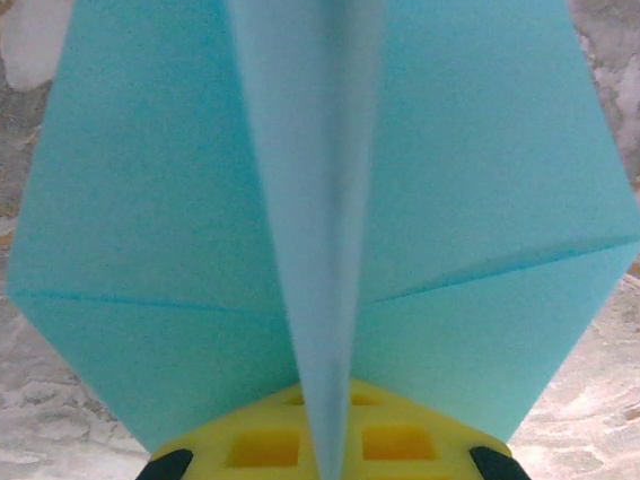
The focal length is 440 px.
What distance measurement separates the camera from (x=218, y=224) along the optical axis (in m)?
0.062

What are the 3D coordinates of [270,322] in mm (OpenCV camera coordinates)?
(-7, 11, 62)

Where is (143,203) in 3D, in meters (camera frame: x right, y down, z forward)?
(-0.025, -0.005, 0.062)

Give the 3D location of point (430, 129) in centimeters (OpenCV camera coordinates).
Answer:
(1.6, -1.6, 6.5)

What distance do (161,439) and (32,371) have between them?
3.3 cm

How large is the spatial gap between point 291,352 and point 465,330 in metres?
0.027

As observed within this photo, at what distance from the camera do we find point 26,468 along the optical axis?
98mm

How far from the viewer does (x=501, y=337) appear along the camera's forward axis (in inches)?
2.73

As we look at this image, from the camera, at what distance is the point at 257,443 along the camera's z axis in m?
0.070

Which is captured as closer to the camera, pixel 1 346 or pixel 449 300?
pixel 449 300

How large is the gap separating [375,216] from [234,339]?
27mm

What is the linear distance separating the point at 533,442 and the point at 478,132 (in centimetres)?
8.0

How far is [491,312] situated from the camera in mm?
66

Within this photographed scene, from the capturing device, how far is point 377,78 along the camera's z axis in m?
0.066

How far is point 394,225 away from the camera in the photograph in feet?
0.206

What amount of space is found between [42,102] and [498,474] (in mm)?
93

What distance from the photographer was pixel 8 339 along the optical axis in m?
0.089

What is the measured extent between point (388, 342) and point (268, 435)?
0.024 metres

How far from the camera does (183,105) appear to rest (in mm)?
65

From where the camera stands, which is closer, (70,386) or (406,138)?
(406,138)

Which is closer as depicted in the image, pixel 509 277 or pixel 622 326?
pixel 509 277
